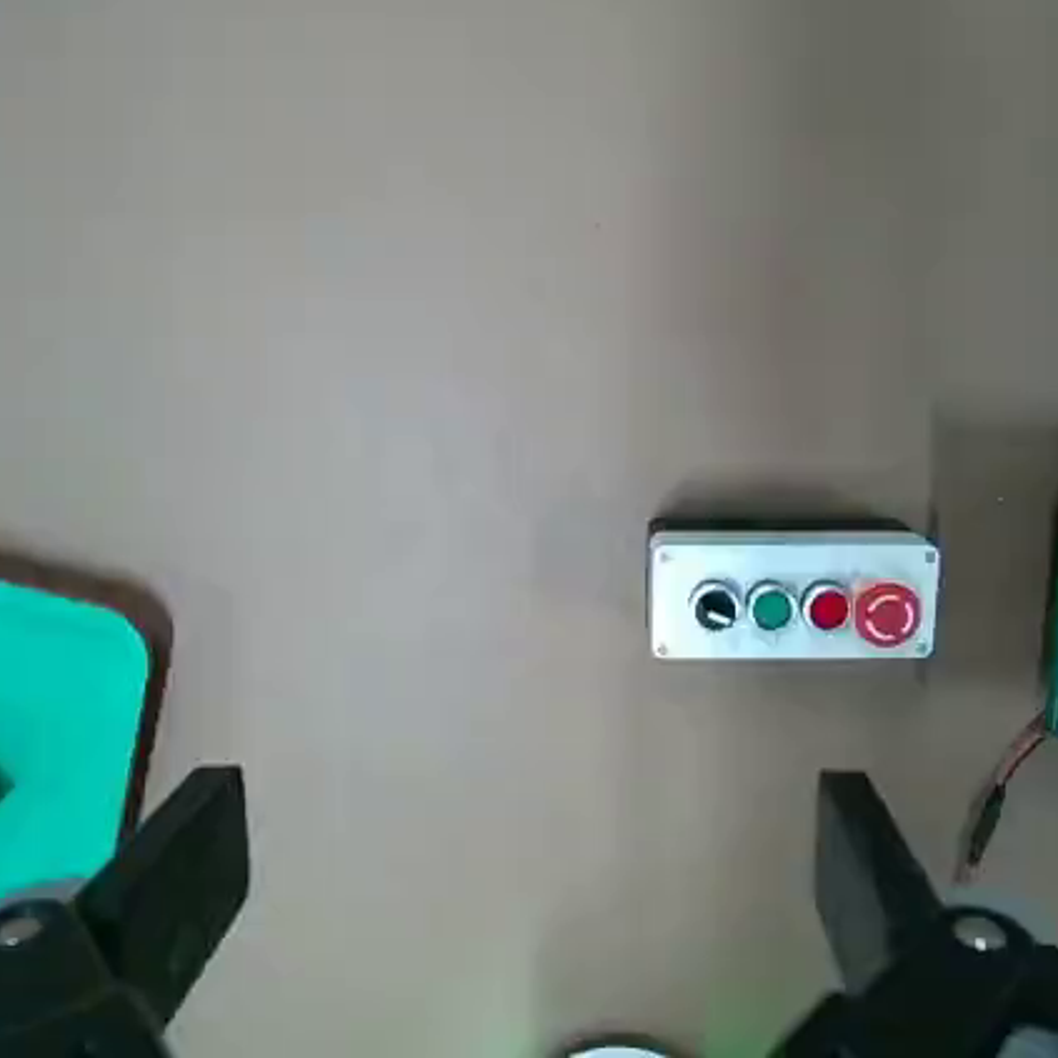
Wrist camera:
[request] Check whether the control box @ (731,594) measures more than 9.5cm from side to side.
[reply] no
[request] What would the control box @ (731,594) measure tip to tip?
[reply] Around 17.1cm long.
